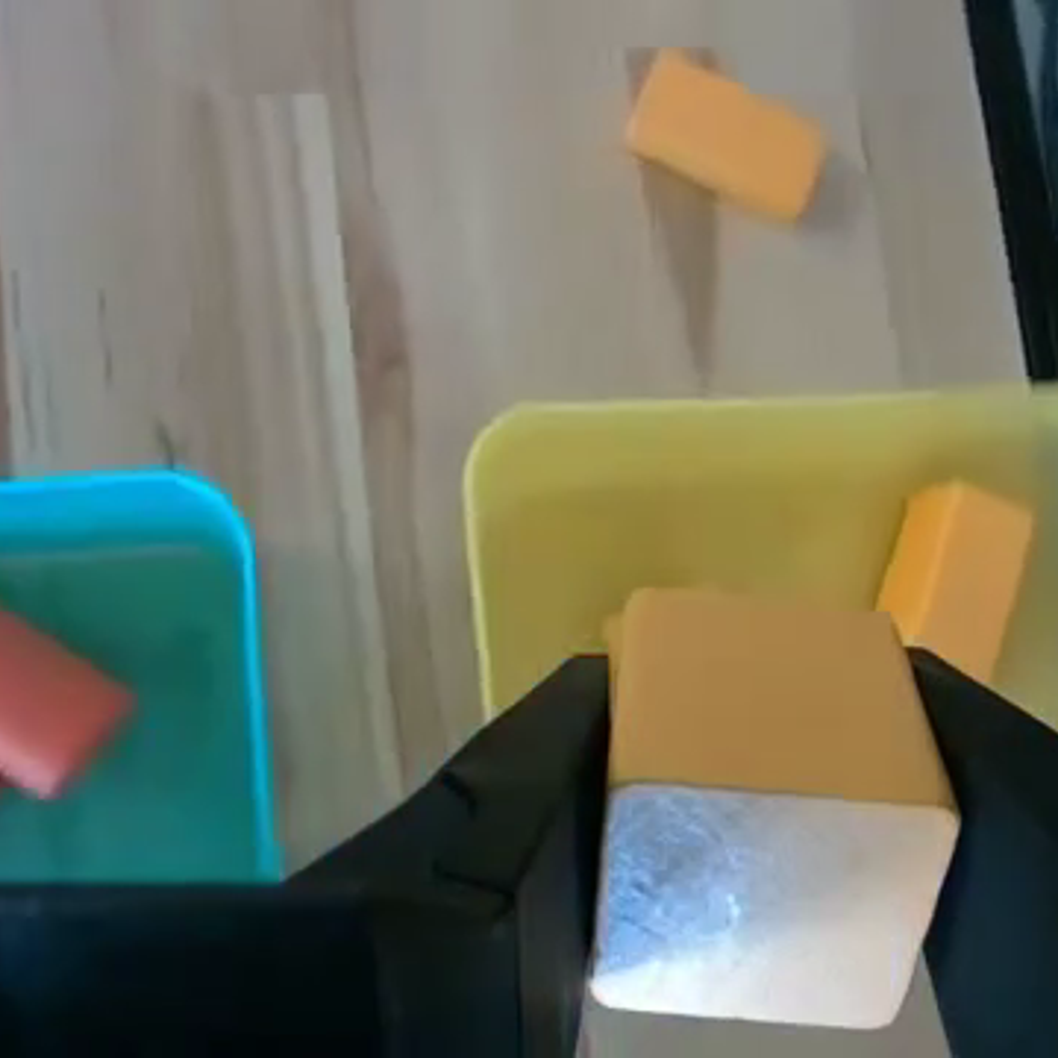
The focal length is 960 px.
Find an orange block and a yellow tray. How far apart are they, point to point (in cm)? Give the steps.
Orange block: at (709, 130), depth ≈ 30.2 cm
Yellow tray: at (718, 495), depth ≈ 29.7 cm
Offset across the image ≈ 11.6 cm
Depth offset = 30.2 − 29.7 = 0.5 cm
Total distance = √(offset across the image² + depth offset²) = √(11.6² + 0.5²) = 11.6 cm
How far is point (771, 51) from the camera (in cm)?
32.7
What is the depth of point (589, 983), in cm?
9.3
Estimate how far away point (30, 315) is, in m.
0.253
